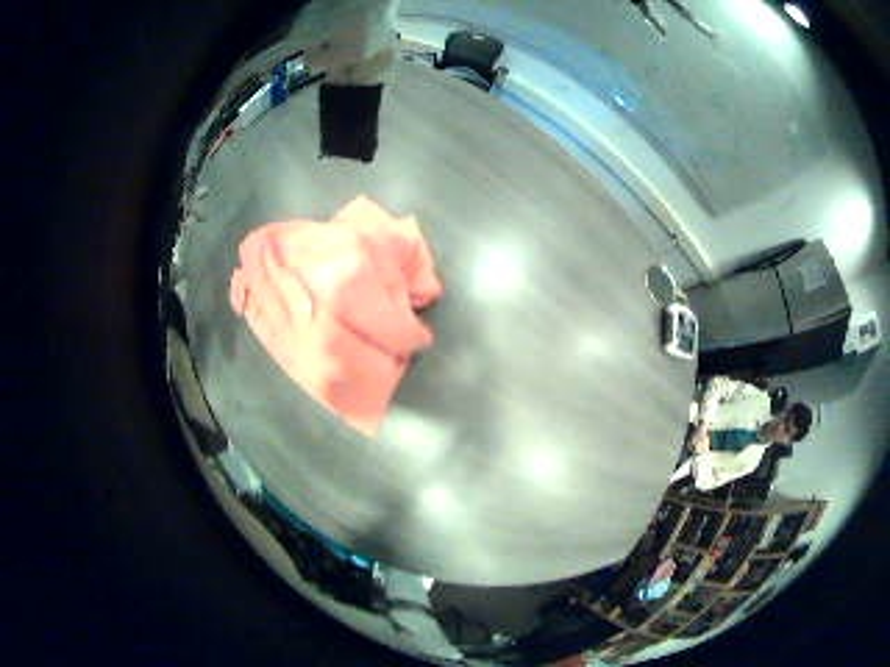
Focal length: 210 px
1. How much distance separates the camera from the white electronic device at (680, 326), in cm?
55.8
